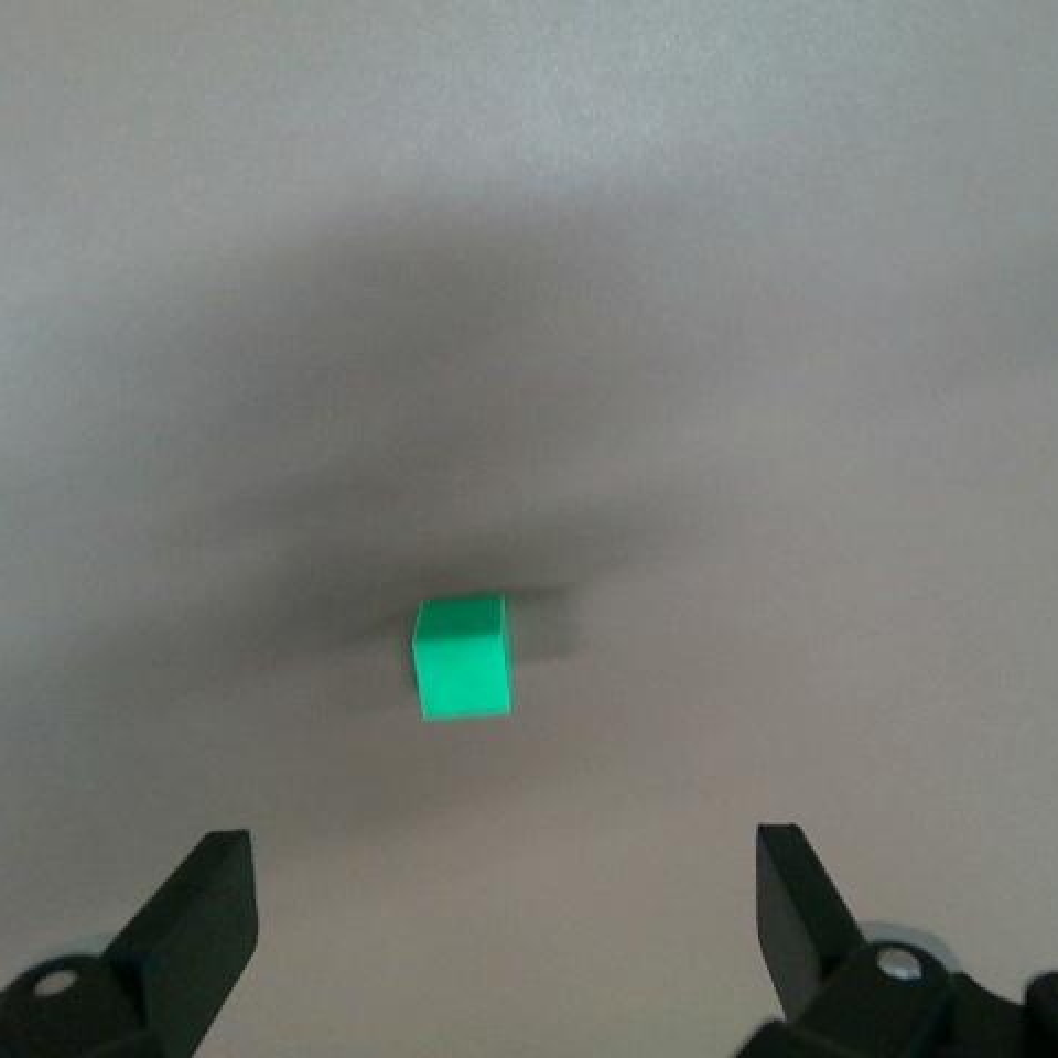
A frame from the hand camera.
In reality, the bright green cube is 3.8 cm wide.
Relative to the camera, the bright green cube sits at a depth of 33.5 cm.
